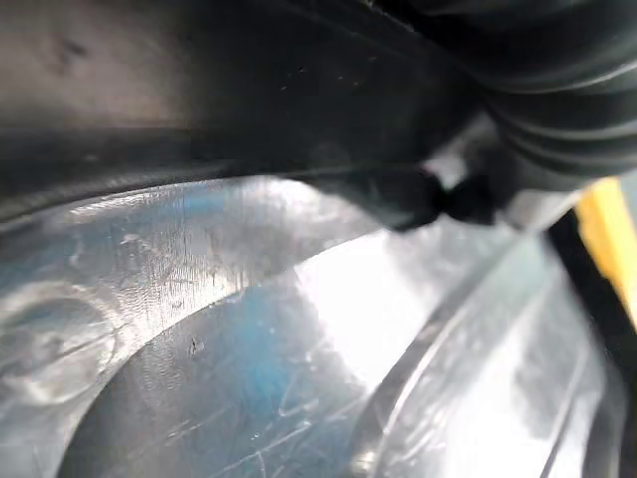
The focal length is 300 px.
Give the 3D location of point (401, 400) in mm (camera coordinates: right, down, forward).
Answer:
(22, 46, 90)

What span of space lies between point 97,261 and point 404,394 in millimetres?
87

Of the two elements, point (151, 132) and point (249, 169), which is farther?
point (249, 169)

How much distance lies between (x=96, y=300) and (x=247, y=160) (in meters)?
0.046

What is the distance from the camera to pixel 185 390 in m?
0.064

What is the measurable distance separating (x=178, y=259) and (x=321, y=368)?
0.047 metres

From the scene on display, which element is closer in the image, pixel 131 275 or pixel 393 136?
pixel 131 275

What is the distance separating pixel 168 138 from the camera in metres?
0.064

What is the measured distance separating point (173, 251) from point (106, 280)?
0.014m

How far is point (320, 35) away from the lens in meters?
0.055

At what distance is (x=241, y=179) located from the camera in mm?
83

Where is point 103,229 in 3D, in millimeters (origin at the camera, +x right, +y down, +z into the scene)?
(-48, -4, 65)

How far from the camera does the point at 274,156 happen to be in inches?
3.22

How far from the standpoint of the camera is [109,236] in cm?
6.5

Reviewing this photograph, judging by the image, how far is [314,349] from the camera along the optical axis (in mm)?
83

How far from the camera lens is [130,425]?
0.058 m

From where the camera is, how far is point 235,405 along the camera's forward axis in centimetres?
6.8

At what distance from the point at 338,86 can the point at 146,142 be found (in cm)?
4.3

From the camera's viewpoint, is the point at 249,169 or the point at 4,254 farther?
the point at 249,169

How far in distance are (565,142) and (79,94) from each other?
0.292ft

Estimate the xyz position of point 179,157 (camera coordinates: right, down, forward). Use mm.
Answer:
(-34, -21, 69)
